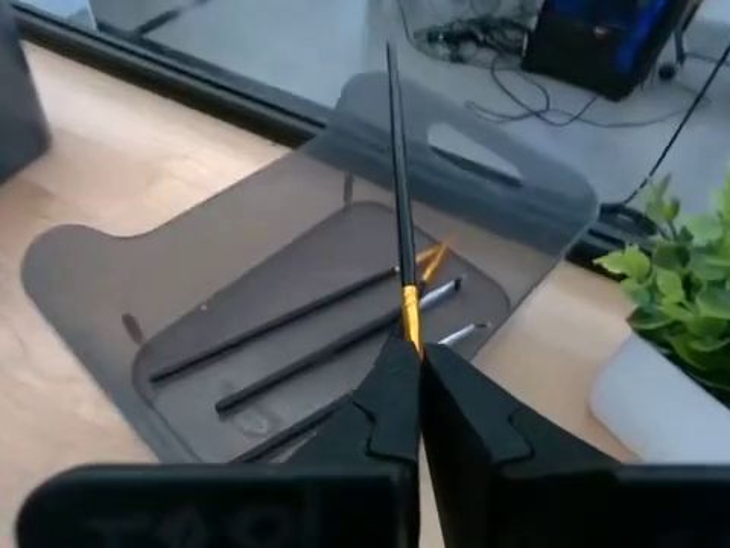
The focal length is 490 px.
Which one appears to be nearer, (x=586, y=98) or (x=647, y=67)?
(x=647, y=67)

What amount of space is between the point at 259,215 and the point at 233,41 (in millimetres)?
2058

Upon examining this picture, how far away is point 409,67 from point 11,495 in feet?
7.01

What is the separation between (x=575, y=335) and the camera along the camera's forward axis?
0.870 feet

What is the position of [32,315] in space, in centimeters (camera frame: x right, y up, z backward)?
(-17.0, -2.1, -24.9)

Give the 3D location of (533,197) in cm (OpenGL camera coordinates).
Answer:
(8.6, 3.9, -24.9)

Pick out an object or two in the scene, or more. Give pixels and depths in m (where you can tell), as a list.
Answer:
- thin dark brush [400,181]
- grey brush tray [259,289]: 0.269 m
- gold band [409,311]

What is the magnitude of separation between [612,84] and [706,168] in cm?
48.5

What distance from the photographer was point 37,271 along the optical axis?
0.875ft

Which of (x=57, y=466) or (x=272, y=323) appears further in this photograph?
(x=272, y=323)

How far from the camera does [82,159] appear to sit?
326 mm

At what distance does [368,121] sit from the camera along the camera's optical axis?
28.6 centimetres

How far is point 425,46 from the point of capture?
2155mm

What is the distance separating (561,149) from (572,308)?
5.776ft

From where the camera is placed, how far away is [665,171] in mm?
1820

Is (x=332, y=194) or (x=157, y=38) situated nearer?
(x=332, y=194)

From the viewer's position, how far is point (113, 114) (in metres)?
0.36

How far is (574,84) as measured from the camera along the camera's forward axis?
2024 millimetres
